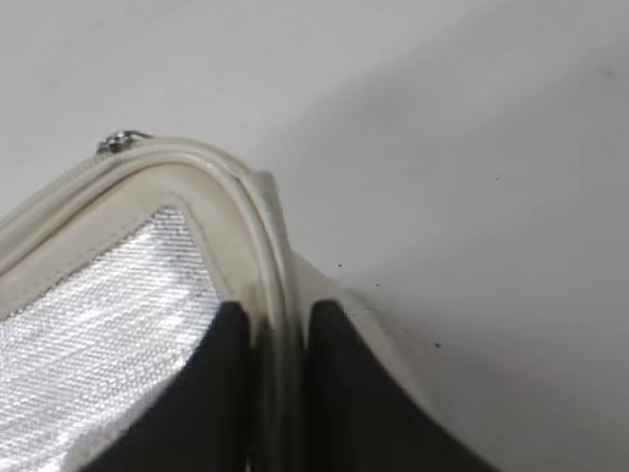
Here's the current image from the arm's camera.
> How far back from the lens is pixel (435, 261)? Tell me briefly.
From the lens, pixel (435, 261) is about 24.0 centimeters away.
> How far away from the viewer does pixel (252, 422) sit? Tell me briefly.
The depth of pixel (252, 422) is 10.7 centimeters.
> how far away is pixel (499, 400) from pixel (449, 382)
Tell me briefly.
Measured in 3D, the distance from pixel (449, 382) to pixel (499, 400) is 1.8 centimeters.
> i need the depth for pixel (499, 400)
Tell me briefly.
From the viewpoint of this photo, pixel (499, 400) is 21.4 centimeters away.
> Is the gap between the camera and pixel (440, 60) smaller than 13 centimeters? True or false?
False.
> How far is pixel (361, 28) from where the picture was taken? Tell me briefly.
The distance from the camera to pixel (361, 28) is 29.5 centimeters.
